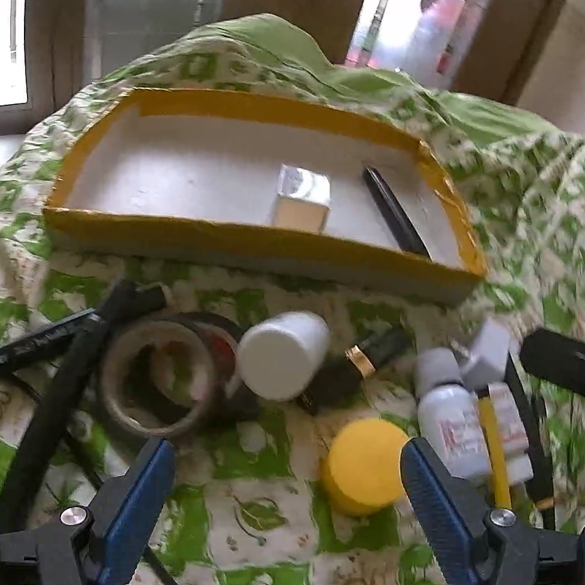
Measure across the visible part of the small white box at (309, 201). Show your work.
True size ≈ 3.4 cm
Opposite edges: (277, 195), (329, 205)
Size in pixels = √((329 - 277)² + (205 - 195)²) = 53 px
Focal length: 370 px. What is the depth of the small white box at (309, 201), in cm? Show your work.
Distance = focal length × true size / size in pixels = 370 × 3.4 / 53 = 23.7 cm
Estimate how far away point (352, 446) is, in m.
0.153
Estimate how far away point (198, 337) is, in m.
0.156
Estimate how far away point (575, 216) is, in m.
0.237
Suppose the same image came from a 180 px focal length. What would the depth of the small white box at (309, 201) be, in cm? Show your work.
Distance = focal length × true size / size in pixels = 180 × 3.4 / 53 = 11.5 cm
